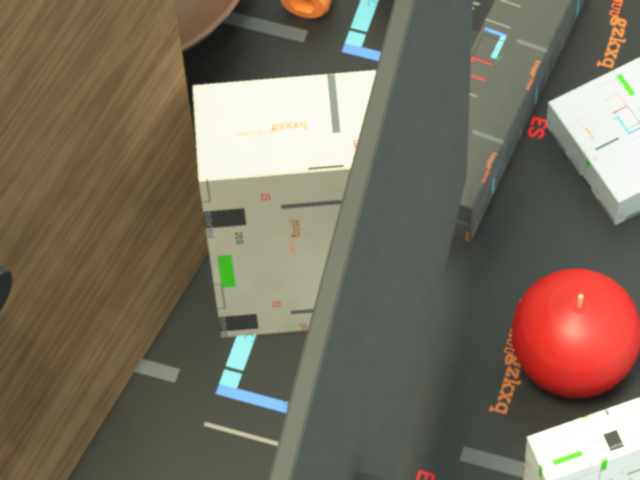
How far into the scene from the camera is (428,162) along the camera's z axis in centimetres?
114.9

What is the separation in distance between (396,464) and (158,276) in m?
0.197

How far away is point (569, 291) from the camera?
1.362 m

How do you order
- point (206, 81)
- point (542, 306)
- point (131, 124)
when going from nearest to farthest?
1. point (131, 124)
2. point (542, 306)
3. point (206, 81)

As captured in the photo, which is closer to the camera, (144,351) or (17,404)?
(17,404)

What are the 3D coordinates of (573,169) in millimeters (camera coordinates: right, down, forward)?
(146, -40, 1472)

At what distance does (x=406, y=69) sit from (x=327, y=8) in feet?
1.699

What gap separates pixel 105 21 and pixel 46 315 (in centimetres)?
16.5

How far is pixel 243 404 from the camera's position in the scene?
1406 mm

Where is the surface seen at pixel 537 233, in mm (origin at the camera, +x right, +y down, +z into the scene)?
(123, -4, 1453)

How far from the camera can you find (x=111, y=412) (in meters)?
1.407

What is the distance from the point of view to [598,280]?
4.495 feet

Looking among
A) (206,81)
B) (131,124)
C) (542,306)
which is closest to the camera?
(131,124)

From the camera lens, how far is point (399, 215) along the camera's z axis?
1.073 meters

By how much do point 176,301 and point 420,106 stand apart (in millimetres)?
389

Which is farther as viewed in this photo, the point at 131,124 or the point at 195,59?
the point at 195,59

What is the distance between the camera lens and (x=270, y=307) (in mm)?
1399

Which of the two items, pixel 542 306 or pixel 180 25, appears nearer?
pixel 542 306

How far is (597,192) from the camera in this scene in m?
1.456

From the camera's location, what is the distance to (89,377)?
1349mm

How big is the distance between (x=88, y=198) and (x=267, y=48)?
30.7 cm

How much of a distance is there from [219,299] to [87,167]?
0.188m

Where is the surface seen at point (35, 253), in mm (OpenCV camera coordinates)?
(-134, 6, 1204)
